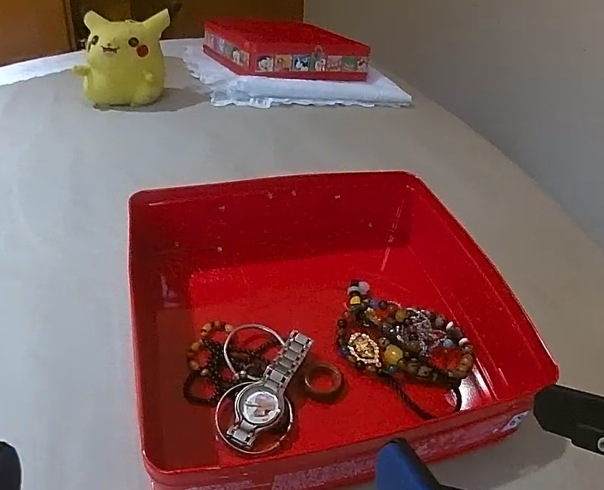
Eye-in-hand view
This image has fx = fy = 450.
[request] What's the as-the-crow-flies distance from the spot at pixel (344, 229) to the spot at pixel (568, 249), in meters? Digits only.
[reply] 0.303
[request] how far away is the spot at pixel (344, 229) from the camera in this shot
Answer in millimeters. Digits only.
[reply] 406
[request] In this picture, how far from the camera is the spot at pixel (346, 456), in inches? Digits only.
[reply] 7.8
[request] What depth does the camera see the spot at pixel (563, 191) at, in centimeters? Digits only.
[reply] 110.5
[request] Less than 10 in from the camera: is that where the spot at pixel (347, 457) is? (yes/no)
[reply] Yes
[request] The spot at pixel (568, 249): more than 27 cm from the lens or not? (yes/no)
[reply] Yes
